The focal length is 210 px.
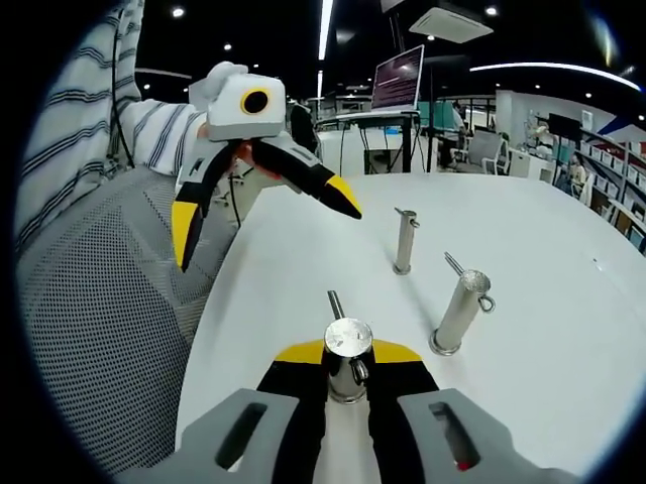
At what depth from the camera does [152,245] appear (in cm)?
17.1

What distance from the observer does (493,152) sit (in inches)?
77.14

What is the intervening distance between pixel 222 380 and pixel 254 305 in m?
0.079

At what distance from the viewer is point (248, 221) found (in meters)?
0.342

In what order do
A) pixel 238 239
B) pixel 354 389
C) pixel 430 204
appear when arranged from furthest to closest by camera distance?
pixel 430 204, pixel 238 239, pixel 354 389

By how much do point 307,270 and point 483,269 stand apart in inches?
7.67

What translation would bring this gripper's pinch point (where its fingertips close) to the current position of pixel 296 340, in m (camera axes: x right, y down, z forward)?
(-0.035, 0.009, 0.024)

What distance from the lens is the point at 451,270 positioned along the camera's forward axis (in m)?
0.201

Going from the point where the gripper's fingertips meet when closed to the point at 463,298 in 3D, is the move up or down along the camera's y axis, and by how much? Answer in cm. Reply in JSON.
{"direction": "up", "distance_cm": 3.3}

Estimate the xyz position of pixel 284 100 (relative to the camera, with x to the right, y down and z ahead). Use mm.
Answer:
(-50, -140, 165)

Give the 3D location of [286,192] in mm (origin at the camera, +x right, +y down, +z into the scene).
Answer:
(-113, -122, 457)

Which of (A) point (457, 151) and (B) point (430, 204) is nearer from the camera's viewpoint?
(B) point (430, 204)

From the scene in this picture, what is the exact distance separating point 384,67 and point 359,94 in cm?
522.0

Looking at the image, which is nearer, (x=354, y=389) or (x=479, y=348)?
(x=354, y=389)

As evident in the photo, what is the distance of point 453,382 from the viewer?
0.106 meters

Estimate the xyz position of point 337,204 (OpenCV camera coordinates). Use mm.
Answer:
(1, -40, 199)

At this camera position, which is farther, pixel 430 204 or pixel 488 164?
pixel 488 164

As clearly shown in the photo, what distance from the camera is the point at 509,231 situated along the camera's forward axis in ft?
0.851

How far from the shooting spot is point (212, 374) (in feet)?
0.392

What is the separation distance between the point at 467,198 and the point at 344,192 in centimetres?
32.7

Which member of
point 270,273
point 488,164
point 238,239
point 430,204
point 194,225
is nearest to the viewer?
point 194,225

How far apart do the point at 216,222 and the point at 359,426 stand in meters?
0.309

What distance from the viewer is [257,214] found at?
14.31 inches

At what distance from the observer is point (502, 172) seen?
2.387 meters

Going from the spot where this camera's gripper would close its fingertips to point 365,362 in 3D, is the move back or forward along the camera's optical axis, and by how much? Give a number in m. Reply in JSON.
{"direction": "back", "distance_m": 0.037}

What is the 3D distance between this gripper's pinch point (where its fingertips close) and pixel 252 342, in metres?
0.075

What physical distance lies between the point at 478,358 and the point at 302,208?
337 millimetres
